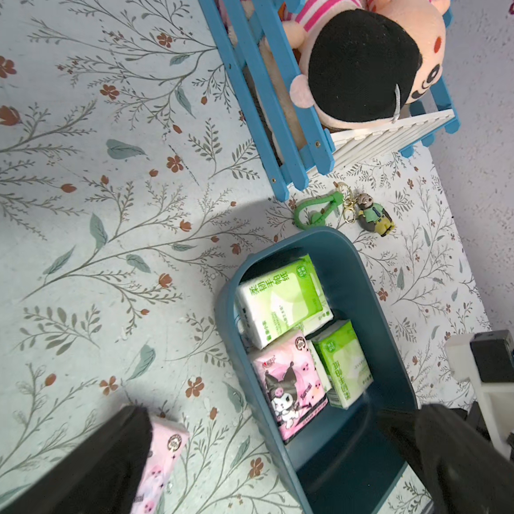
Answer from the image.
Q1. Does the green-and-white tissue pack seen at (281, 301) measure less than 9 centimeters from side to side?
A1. yes

